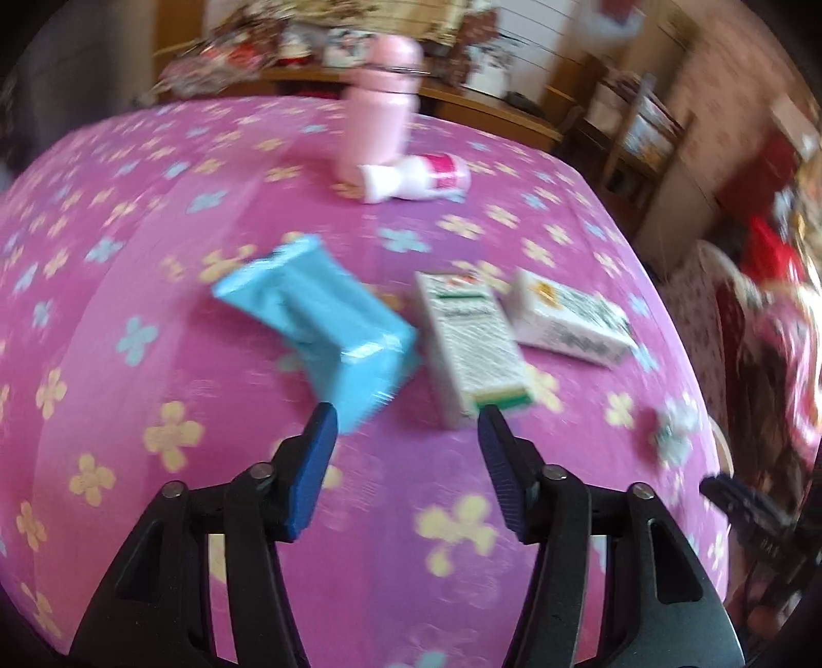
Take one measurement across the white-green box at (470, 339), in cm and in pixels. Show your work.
True size ≈ 5.8 cm
Edges: (425, 353), (510, 327)
Apparent size = √((510 − 425)² + (353 − 327)²) = 89 px
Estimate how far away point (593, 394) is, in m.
0.221
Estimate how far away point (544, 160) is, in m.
0.550
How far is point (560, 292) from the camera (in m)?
0.220
